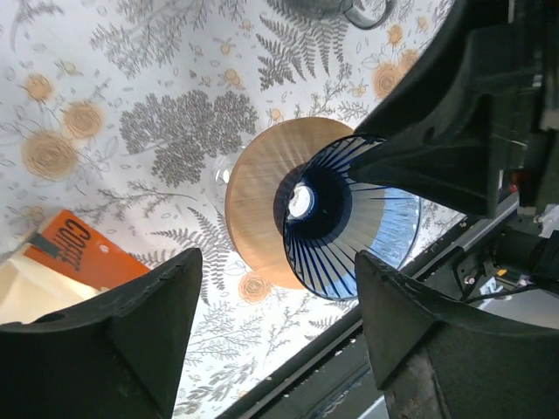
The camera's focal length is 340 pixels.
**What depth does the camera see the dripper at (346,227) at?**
The depth is 24.5 centimeters.

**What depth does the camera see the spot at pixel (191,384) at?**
The depth is 38.1 centimeters.

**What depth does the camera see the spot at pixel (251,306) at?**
The depth is 39.3 centimeters.

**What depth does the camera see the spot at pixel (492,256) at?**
The depth is 53.2 centimeters.

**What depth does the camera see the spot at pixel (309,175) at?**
The depth is 23.6 centimeters.

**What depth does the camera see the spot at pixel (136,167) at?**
The depth is 31.8 centimeters.

